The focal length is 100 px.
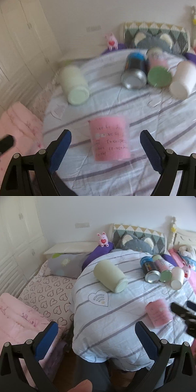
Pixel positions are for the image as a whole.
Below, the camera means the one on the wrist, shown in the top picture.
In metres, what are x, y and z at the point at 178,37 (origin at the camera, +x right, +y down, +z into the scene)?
(0.724, -0.587, 0.577)

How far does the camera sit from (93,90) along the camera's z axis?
0.29 meters

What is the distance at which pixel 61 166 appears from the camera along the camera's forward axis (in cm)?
16.2

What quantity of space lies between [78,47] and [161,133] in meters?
1.82

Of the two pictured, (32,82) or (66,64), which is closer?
(66,64)

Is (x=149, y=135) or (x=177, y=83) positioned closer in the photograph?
(x=149, y=135)

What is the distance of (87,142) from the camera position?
0.607 feet

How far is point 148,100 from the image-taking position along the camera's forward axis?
0.21 meters

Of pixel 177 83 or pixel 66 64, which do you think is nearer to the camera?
pixel 177 83

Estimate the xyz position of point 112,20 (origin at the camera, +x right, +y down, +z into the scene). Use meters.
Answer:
(0.158, -0.981, 0.986)

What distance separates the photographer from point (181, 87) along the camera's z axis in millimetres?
157

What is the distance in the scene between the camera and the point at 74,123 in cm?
22.7

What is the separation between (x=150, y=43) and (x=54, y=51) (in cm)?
174.2

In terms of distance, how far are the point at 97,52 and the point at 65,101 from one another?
1081 millimetres

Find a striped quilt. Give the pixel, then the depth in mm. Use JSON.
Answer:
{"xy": [172, 123], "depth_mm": 153}

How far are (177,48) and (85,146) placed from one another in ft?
3.34

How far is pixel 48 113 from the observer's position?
282mm

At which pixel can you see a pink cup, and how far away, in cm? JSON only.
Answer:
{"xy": [110, 138], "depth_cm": 12.8}

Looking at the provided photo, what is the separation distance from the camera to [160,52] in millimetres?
239
